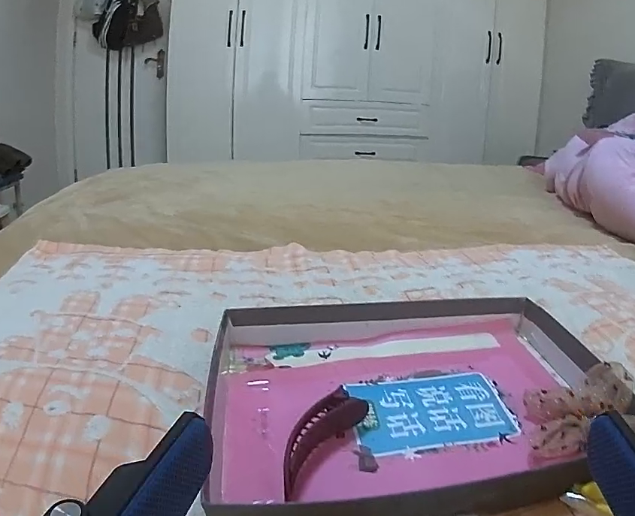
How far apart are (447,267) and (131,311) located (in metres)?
0.419

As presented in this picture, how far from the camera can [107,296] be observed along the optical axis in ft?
1.721

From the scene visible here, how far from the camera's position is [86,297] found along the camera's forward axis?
0.518m

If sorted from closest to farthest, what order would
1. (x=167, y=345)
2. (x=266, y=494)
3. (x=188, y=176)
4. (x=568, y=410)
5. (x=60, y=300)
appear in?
(x=266, y=494) < (x=568, y=410) < (x=167, y=345) < (x=60, y=300) < (x=188, y=176)

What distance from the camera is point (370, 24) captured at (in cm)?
252.4

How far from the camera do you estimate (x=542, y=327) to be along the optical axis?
410 mm

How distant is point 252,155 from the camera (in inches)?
106.53

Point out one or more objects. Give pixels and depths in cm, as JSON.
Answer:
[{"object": "shallow brown box", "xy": [278, 506], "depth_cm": 20.7}, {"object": "dotted bow", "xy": [575, 407], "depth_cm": 28.8}, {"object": "maroon hair clip", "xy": [315, 433], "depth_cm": 29.1}, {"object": "orange-and-white towel", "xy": [22, 399], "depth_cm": 32.4}]

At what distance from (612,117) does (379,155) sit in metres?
1.413

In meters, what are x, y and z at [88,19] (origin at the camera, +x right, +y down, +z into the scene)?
(-1.718, -1.709, 2.732)

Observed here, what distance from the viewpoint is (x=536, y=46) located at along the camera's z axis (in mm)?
2636

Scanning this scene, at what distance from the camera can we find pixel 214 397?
31.2 cm

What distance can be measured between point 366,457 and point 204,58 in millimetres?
2647

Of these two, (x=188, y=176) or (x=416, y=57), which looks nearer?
(x=188, y=176)

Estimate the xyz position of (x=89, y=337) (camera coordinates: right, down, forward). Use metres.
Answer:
(-0.236, 0.075, 0.429)

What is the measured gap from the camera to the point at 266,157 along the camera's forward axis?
271.5cm

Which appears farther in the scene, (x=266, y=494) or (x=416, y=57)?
(x=416, y=57)

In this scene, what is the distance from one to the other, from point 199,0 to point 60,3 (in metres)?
1.305
